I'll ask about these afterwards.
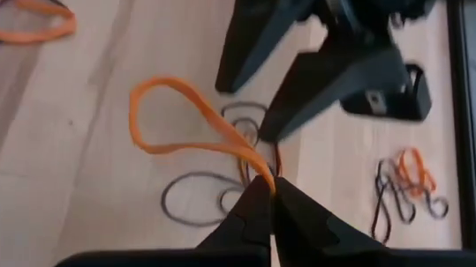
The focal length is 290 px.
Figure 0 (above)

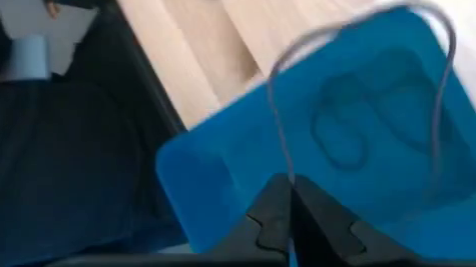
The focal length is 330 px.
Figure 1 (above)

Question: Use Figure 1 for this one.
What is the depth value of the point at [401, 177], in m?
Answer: Roughly 0.208 m

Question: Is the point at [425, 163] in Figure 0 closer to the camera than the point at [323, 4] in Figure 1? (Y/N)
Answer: N

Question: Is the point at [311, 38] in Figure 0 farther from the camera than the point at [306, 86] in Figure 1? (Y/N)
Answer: Y

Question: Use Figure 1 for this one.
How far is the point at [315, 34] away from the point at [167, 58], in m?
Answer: Roughly 0.138 m

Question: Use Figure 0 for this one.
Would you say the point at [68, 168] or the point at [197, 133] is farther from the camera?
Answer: The point at [197, 133]

